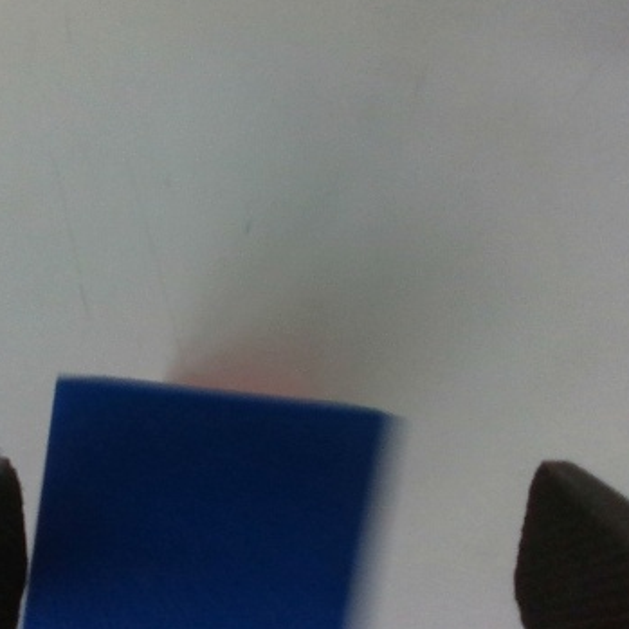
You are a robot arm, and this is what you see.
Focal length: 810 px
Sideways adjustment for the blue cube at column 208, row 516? 0.8 centimetres to the left.
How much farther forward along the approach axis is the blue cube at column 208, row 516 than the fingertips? 1.5 centimetres.
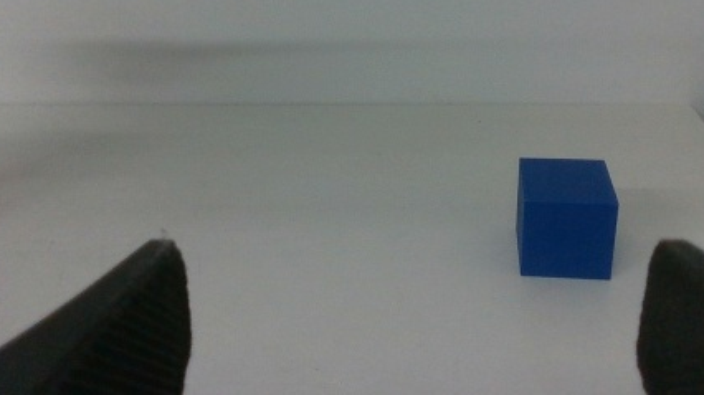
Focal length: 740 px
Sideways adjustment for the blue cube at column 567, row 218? 10.0 centimetres to the right.
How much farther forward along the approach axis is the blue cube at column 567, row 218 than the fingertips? 26.4 centimetres.
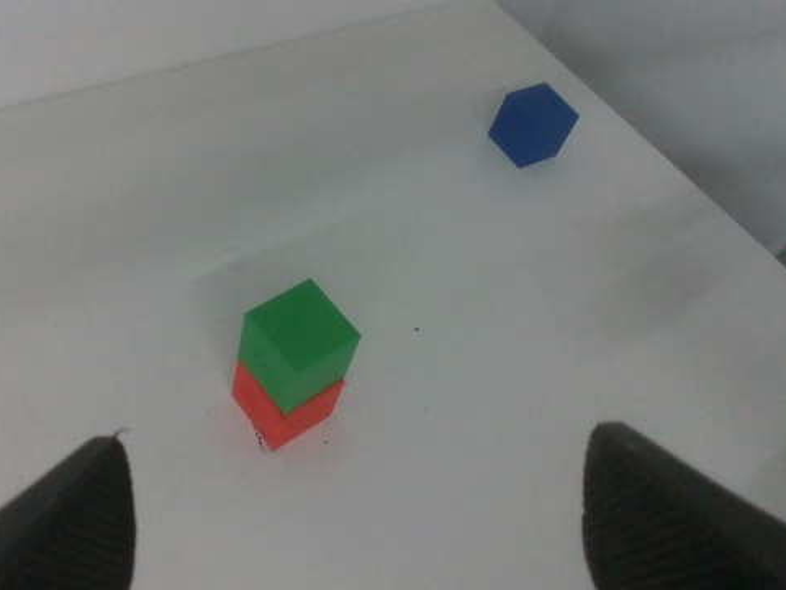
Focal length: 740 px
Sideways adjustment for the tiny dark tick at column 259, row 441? 5.3 centimetres to the left.
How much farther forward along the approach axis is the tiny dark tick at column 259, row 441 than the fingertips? 32.4 centimetres.
